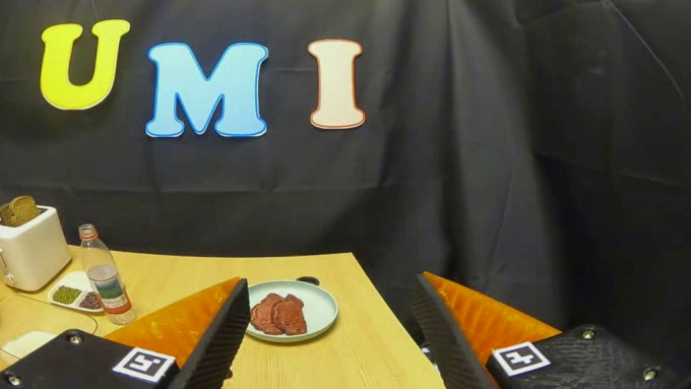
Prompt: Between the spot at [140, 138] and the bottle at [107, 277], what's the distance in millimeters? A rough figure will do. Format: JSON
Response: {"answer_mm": 533}

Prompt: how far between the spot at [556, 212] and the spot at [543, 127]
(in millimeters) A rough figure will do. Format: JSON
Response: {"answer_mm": 233}

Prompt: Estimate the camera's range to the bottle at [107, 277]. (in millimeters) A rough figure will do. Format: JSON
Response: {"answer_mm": 426}

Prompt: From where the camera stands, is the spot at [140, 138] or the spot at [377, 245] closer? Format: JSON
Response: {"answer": "spot at [140, 138]"}

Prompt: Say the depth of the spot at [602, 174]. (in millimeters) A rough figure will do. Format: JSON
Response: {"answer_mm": 531}

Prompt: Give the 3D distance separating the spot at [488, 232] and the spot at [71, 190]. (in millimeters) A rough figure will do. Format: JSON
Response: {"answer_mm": 1207}

